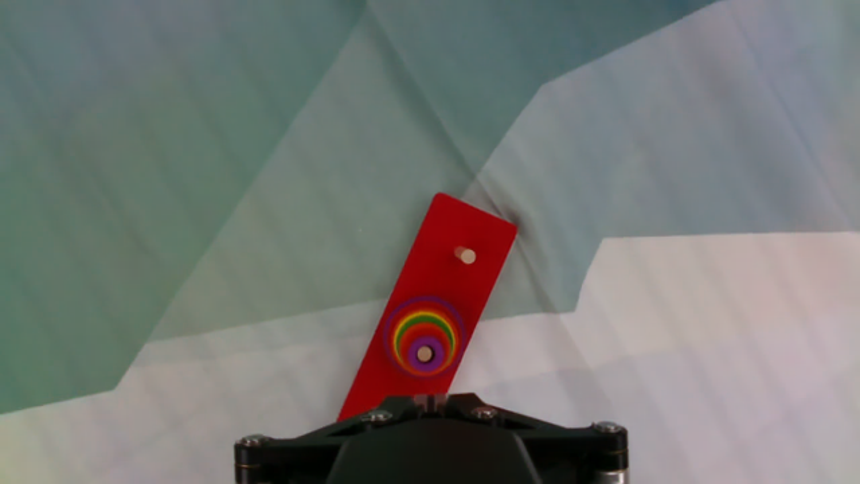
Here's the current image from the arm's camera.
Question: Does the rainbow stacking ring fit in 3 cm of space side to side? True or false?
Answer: False.

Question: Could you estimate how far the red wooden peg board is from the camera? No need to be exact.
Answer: Around 38 cm.

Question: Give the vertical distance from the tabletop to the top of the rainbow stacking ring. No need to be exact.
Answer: Around 7 cm.

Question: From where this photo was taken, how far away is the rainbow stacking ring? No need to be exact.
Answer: Around 34 cm.

